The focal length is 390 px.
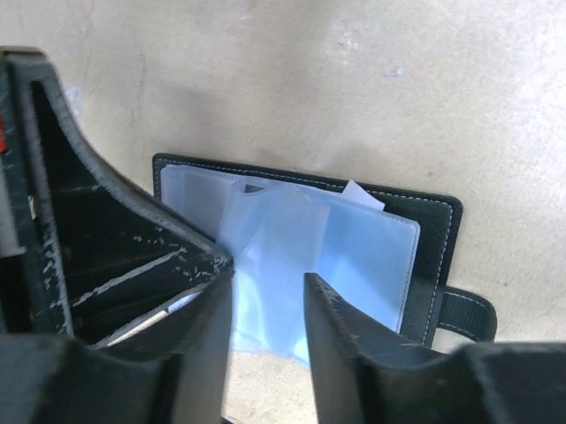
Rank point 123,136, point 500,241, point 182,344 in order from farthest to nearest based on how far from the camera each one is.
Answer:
point 123,136, point 500,241, point 182,344

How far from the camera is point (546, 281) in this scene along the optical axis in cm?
15.6

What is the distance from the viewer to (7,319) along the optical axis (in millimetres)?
109

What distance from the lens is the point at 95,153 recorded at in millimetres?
116

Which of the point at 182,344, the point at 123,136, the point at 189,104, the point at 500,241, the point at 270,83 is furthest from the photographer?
the point at 123,136

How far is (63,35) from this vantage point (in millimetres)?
221

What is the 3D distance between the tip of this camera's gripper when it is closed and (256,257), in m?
0.05

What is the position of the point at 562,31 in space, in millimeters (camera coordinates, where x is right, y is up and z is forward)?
(95, 62, 133)

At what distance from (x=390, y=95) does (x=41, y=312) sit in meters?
0.15

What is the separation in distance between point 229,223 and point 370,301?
0.08 m

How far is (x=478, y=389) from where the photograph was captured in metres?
0.03

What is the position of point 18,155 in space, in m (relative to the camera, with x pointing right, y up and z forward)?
(-0.067, 0.014, 0.095)

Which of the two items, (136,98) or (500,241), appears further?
(136,98)

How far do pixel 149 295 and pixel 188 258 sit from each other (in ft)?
0.07

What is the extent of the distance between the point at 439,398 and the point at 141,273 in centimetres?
13.4

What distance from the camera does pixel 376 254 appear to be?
6.92 inches

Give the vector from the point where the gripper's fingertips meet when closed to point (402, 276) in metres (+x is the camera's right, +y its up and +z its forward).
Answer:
(0.060, -0.001, 0.026)

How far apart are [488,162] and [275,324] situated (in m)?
0.13

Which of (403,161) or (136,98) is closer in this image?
(403,161)

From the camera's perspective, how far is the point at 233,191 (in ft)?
0.61

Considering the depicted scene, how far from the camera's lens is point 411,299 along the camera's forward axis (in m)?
0.18

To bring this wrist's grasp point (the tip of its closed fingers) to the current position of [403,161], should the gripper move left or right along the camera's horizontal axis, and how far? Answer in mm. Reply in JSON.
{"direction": "right", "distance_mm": 57}

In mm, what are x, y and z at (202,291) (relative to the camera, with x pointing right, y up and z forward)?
(-24, -24, 115)

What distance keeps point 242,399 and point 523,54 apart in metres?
0.24

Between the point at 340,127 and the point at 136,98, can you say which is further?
the point at 136,98

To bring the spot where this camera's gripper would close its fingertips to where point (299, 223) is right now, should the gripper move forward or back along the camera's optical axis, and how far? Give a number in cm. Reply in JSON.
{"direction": "forward", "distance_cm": 3.3}

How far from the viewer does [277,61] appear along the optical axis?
17.5cm
